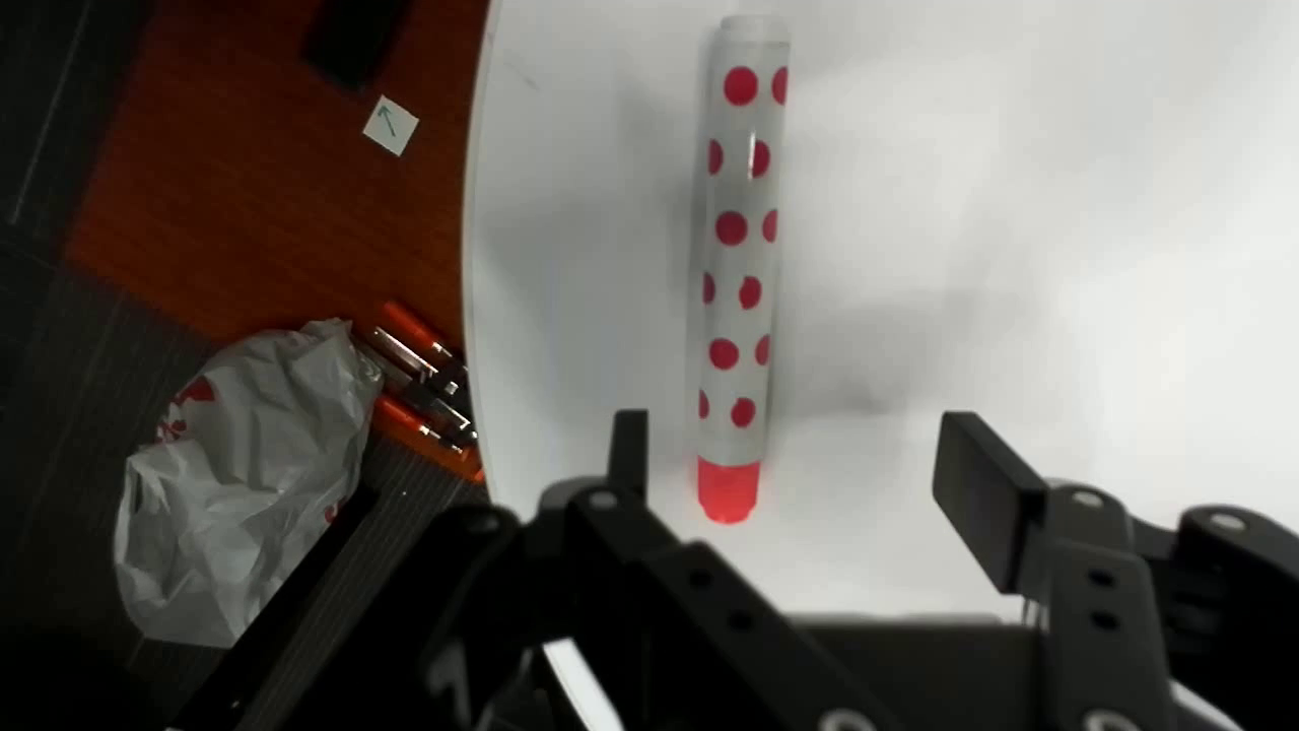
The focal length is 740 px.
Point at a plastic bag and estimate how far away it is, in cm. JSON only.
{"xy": [254, 478], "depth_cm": 75.5}
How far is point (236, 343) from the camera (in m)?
0.843
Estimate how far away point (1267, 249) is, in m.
0.186
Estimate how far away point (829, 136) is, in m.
0.177
